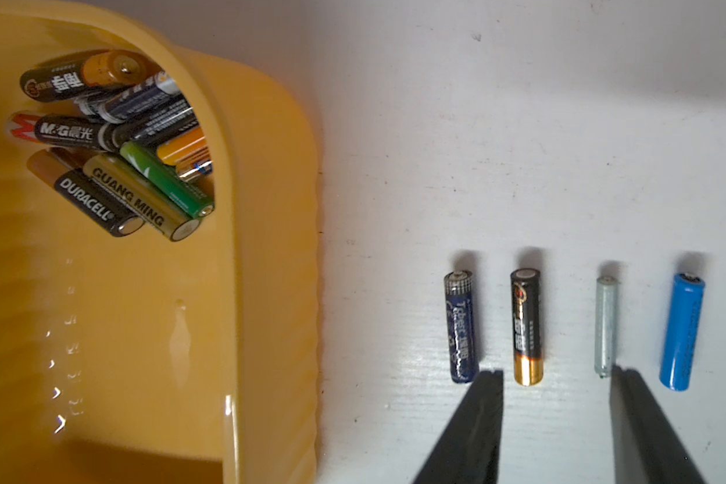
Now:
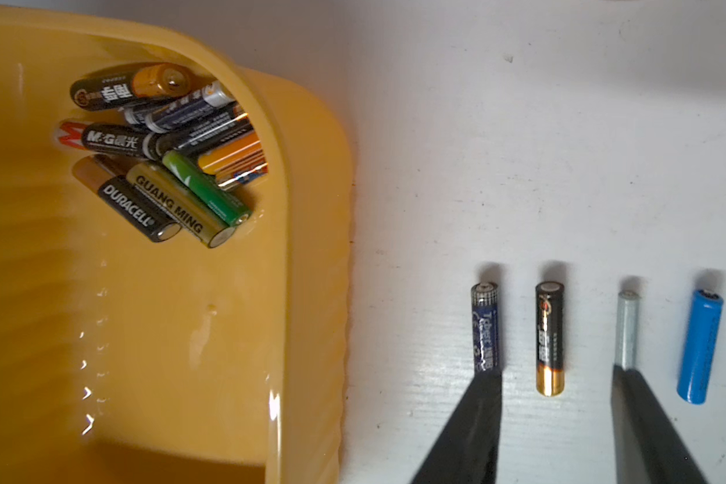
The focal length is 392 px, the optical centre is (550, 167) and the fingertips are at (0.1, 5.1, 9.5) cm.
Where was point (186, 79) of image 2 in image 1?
[141, 66]
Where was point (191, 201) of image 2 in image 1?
[152, 194]
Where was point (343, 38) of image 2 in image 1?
[303, 21]
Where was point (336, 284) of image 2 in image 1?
[303, 276]
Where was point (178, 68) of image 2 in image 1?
[131, 54]
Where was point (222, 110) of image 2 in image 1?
[178, 97]
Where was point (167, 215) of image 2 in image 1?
[127, 208]
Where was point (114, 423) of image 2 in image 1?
[87, 422]
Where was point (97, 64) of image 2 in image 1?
[46, 53]
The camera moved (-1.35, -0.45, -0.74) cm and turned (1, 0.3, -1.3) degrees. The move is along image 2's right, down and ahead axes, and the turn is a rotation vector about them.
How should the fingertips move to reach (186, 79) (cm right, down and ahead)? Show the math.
Same point in image 1: (141, 66)
Lens distortion: small
With the camera's turn undone = (141, 66) rotated by (-1, -0.3, 1.3) degrees = (141, 63)
Parallax in x = 141 - 186 = -45 px
Pixels from centre = 141 - 550 = -409 px
Depth = (focal length · move right - pixels from centre · move ahead) / parallax = (392 · (-1.35) - (-409) · (-0.74)) / (-45) = (-529.2 - 302.66) / (-45) = -831.86 / (-45) = 18.5 cm
Right of the camera ≈ -17.2 cm
Down from the camera ≈ -3.9 cm
Offset = (right, down, depth) - fingertips = (-17.2, -3.9, 18.5) - (0.1, 5.1, 9.5) = (-17.3, -9.0, 9.0) cm
Would closing now pinch that exact spot? no
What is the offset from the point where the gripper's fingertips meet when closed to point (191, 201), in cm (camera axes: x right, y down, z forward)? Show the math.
Same point in image 1: (152, 194)
Lens distortion: small
With the camera's turn undone = (152, 194) rotated by (-1, -0.3, 1.3) degrees = (147, 192)
Parallax in x = 147 - 191 = -44 px
Pixels from centre = 147 - 550 = -403 px
Depth = (focal length · move right - pixels from centre · move ahead) / parallax = (392 · (-1.35) - (-403) · (-0.74)) / (-44) = (-529.2 - 298.22) / (-44) = -827.42 / (-44) = 18.8 cm
Right of the camera ≈ -17.3 cm
Down from the camera ≈ 1.5 cm
Offset = (right, down, depth) - fingertips = (-17.3, 1.5, 18.8) - (0.1, 5.1, 9.5) = (-17.4, -3.6, 9.3) cm
Would closing now pinch that exact spot? no
